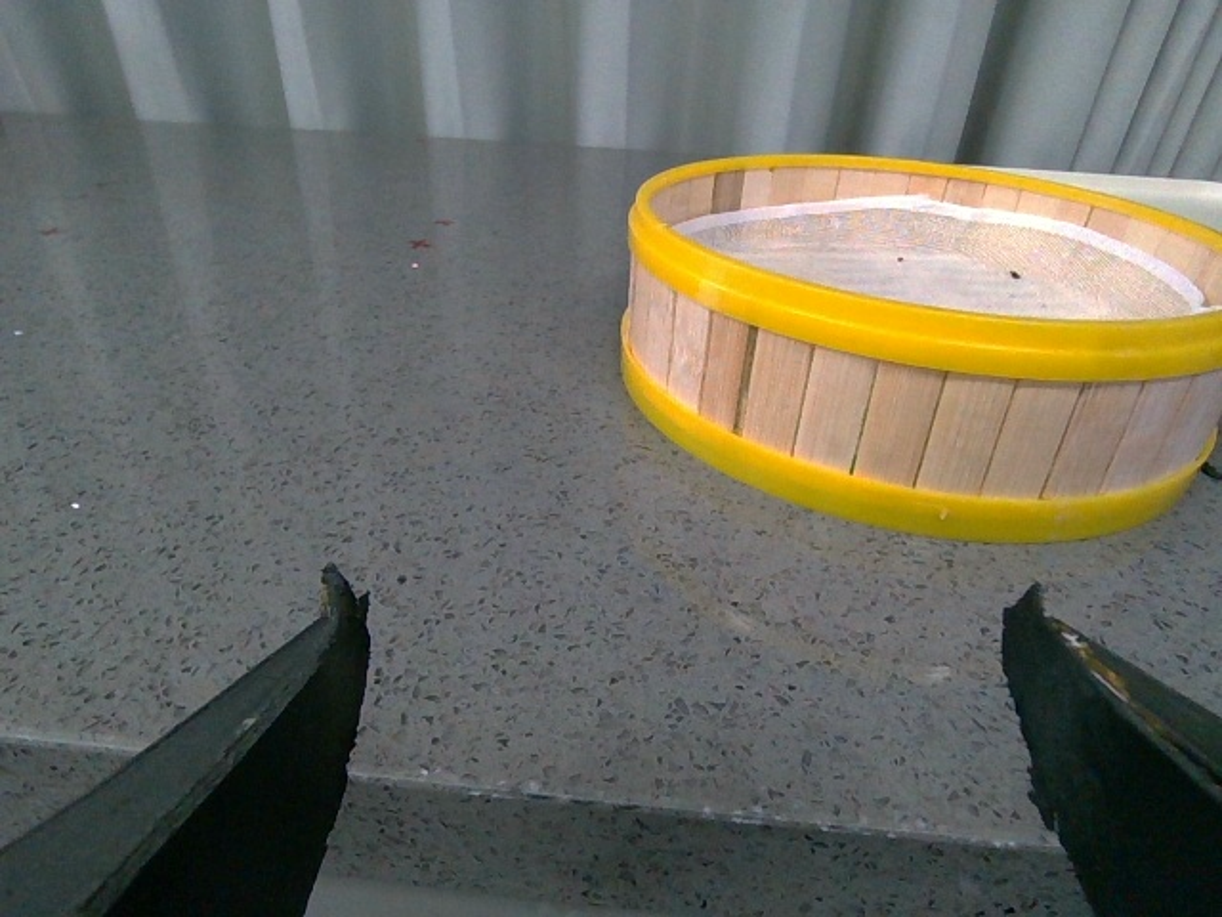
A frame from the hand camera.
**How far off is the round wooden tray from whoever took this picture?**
It's 20.7cm away.

